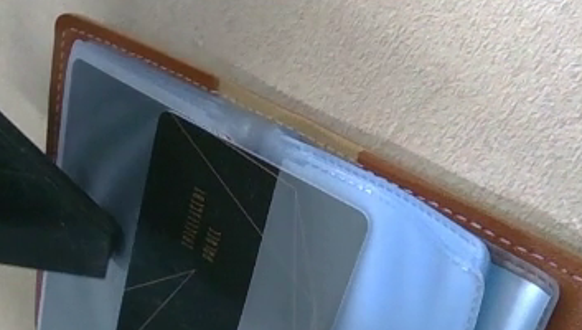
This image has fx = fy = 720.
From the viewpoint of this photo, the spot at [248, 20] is 6.5 inches away.
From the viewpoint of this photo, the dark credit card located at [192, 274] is 6.5 inches away.
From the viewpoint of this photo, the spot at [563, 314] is 4.6 inches away.
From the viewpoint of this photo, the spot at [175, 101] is 6.4 inches away.
